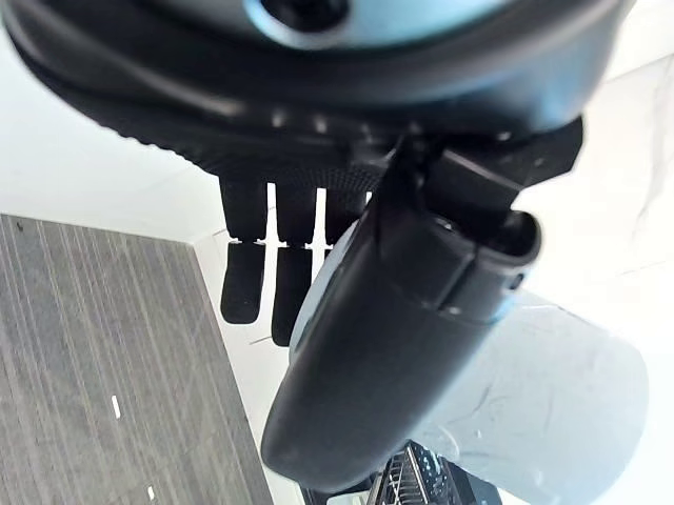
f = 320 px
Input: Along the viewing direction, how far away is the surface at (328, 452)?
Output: 77mm
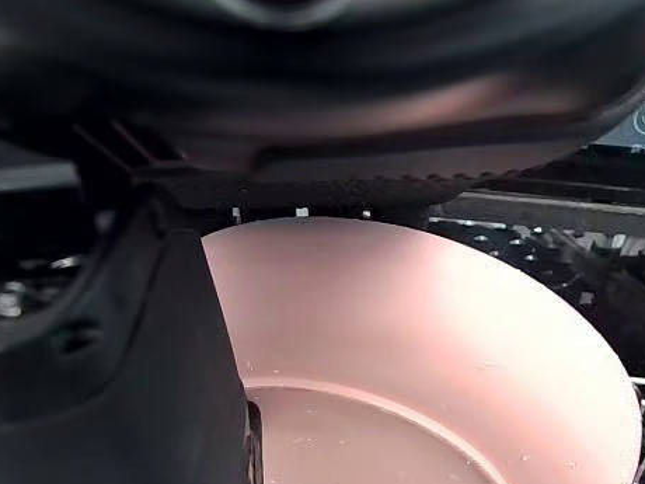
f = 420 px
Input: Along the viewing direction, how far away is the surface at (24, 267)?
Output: 57mm
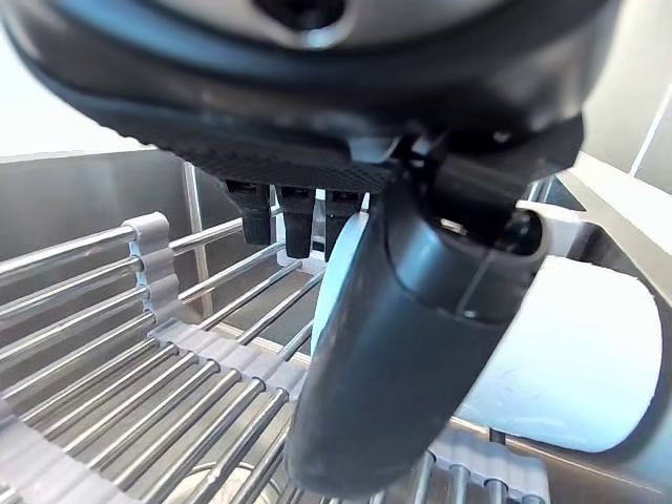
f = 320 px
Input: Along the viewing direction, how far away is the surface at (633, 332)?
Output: 90mm
